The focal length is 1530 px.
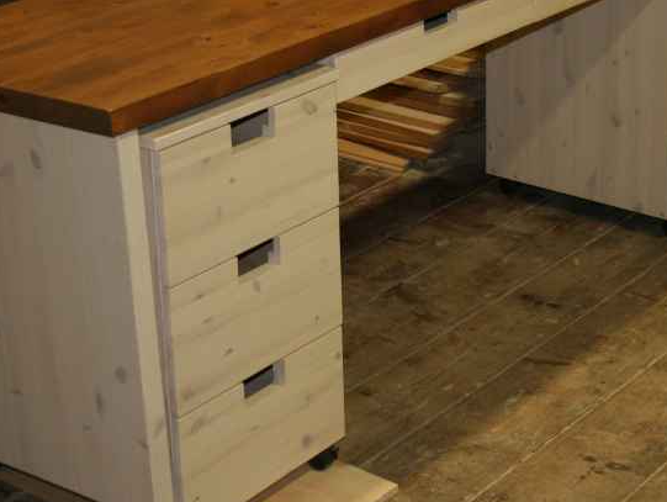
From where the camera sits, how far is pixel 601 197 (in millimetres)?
3669

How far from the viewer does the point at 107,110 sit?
6.53ft

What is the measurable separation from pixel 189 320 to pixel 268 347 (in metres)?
0.20

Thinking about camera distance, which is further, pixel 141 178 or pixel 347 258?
pixel 347 258

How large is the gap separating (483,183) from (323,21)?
1.60 metres

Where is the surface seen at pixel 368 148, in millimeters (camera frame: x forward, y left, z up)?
(4094, -93, 274)

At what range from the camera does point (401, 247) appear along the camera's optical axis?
3.57m

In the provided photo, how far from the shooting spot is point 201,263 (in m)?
2.20

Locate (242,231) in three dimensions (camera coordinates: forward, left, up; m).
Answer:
(2.26, 0.13, 0.03)

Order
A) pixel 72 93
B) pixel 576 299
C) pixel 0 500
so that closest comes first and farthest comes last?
pixel 72 93 < pixel 0 500 < pixel 576 299

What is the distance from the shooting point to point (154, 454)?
223 cm

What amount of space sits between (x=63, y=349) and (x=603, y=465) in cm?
98

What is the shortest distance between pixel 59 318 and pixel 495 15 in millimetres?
1000

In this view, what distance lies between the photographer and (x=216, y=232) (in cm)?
221

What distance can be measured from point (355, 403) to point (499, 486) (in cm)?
39

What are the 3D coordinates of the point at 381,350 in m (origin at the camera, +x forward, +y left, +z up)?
(3.09, -0.10, -0.20)

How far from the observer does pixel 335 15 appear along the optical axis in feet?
7.96

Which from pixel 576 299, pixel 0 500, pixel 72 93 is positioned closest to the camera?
pixel 72 93

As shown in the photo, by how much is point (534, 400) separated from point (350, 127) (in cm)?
144

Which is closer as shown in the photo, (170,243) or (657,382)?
(170,243)

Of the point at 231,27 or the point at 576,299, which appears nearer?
the point at 231,27

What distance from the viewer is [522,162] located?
12.3 ft

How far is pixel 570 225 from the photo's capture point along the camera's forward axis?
12.0ft
